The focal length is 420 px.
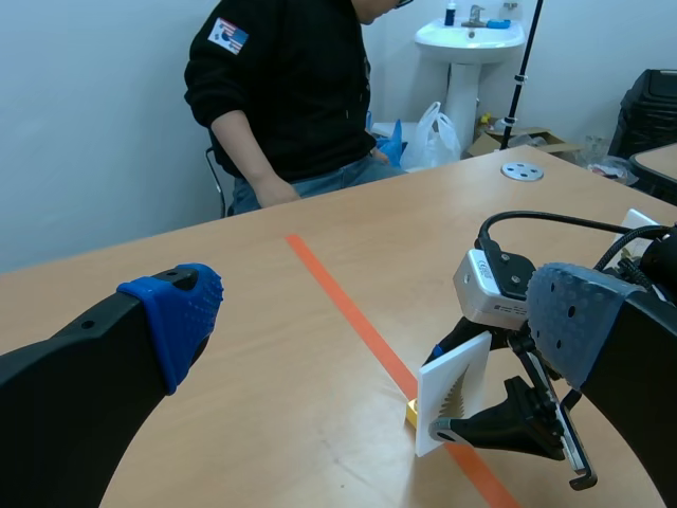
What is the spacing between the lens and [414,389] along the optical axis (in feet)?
1.279

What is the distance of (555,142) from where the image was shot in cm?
221.4

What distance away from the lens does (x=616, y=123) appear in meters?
2.275

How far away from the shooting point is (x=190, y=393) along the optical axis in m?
0.387

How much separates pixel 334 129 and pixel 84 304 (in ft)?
2.150

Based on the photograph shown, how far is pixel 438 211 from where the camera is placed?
0.657m

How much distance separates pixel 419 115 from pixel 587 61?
3.057 feet

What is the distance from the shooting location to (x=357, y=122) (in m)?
1.011

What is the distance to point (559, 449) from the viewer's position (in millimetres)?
234

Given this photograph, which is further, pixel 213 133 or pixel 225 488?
pixel 213 133

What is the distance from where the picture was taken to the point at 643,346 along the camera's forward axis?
81 mm

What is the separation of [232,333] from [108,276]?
203 mm

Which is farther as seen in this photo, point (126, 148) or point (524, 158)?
point (126, 148)

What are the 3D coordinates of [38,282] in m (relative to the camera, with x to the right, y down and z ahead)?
(-0.380, 0.024, 0.517)

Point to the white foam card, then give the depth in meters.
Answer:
(457, 393), 0.300 meters

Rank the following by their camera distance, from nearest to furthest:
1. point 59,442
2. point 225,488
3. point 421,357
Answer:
point 59,442, point 225,488, point 421,357

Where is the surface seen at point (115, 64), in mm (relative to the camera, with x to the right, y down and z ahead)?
(-448, -395, 817)

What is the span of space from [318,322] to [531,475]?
0.244 meters

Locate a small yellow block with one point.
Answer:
(409, 412)
